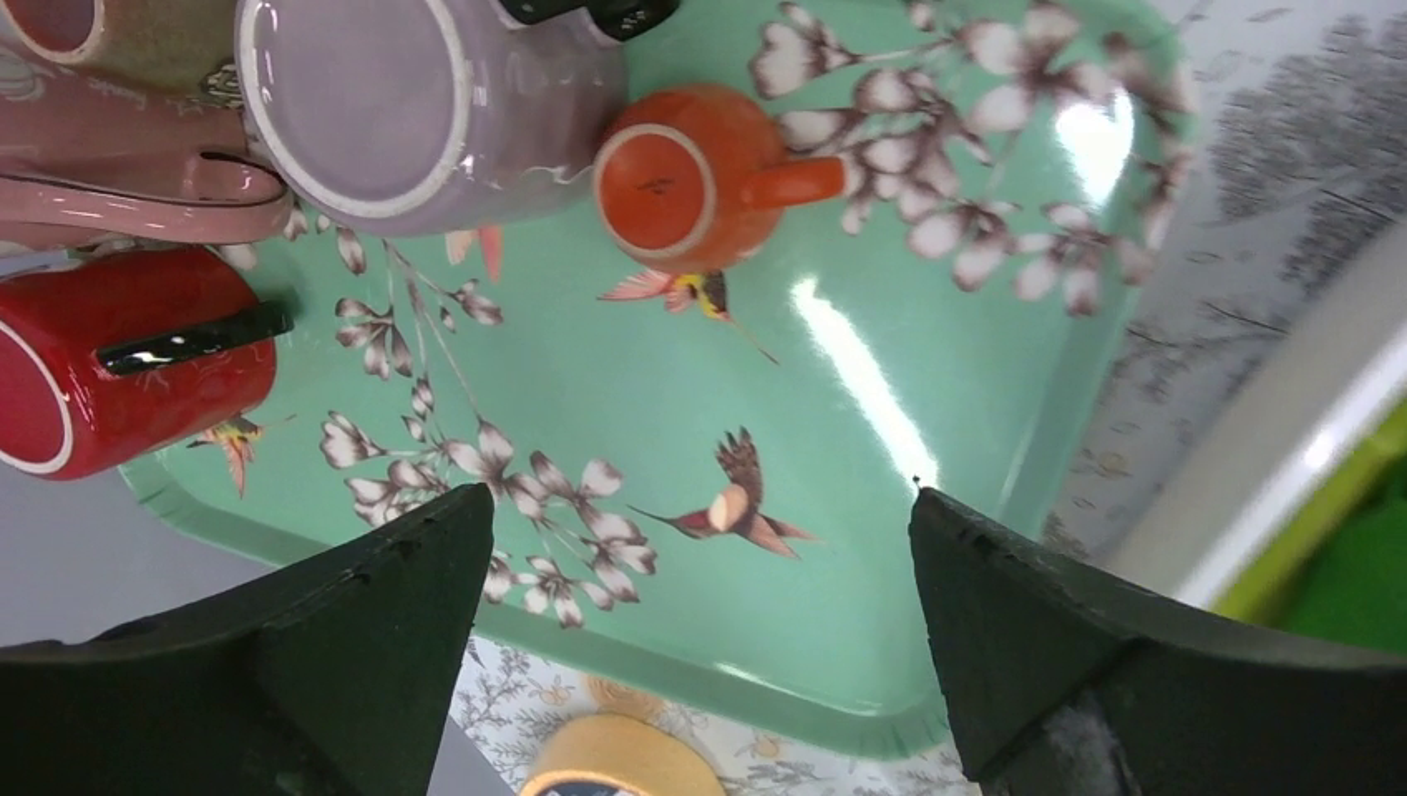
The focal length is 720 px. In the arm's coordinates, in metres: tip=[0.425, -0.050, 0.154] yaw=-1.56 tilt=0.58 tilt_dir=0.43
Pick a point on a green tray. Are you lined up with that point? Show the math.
Green tray: pixel (929, 388)
Going straight down, the gripper lands at: (793, 340)
Gap right in the picture ≈ 0.052 m
Gap up in the picture ≈ -0.015 m
Picture right, in the arm's axes = (cos(yaw), sin(yaw)) = (cos(-1.56), sin(-1.56)) = (0.011, -1.000)
Picture up, in the arm's axes = (-sin(yaw), cos(yaw)) = (1.000, 0.011)
Move = gap right × picture right + gap up × picture up = 0.052 × (0.011, -1.000) + (-0.015) × (1.000, 0.011) = (-0.014, -0.052) m
Target = tip + move = (0.425, -0.050) + (-0.014, -0.052) = (0.411, -0.102) m
Length of the move = √((-0.014)² + (-0.052)²) = 0.054 m
Lined up (within 0.02 m)? 0.054 ≥ 0.02, so no
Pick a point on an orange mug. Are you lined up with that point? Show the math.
Orange mug: pixel (696, 178)
Going straight down, the gripper lands at: (793, 340)
Gap right in the picture ≈ -0.021 m
Gap up in the picture ≈ 0.061 m
Picture right, in the arm's axes = (cos(yaw), sin(yaw)) = (cos(-1.56), sin(-1.56)) = (0.011, -1.000)
Picture up, in the arm's axes = (-sin(yaw), cos(yaw)) = (1.000, 0.011)
Move = gap right × picture right + gap up × picture up = -0.021 × (0.011, -1.000) + 0.061 × (1.000, 0.011) = (0.061, 0.022) m
Target = tip + move = (0.425, -0.050) + (0.061, 0.022) = (0.486, -0.028) m
Length of the move = √(0.061² + 0.022²) = 0.065 m
Lined up (within 0.02 m)? 0.065 ≥ 0.02, so no
